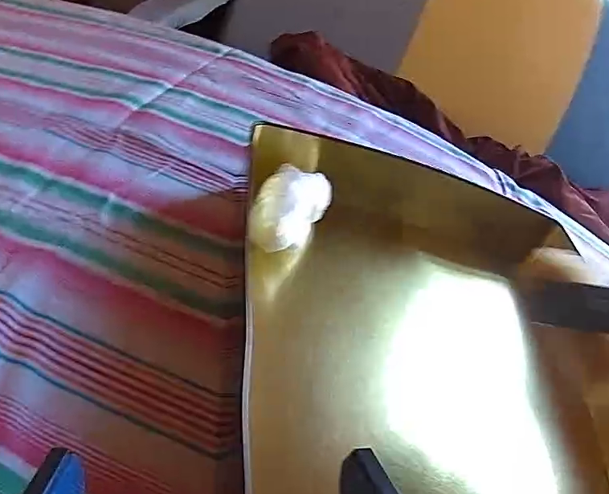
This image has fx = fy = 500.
What is the depth value of the spot at pixel (x=345, y=403)? Use a full sentence.

Along the camera's viewing axis, the spot at pixel (x=345, y=403) is 24.2 cm out.

For this image, is the camera closer to the spot at pixel (x=433, y=235) or not, when compared with the spot at pixel (x=293, y=121)? Answer yes or no.

yes

How far is it from the spot at pixel (x=345, y=403) over to the spot at pixel (x=594, y=247)? Use a full sentence.

The distance of the spot at pixel (x=345, y=403) from the spot at pixel (x=594, y=247) is about 47.3 cm.

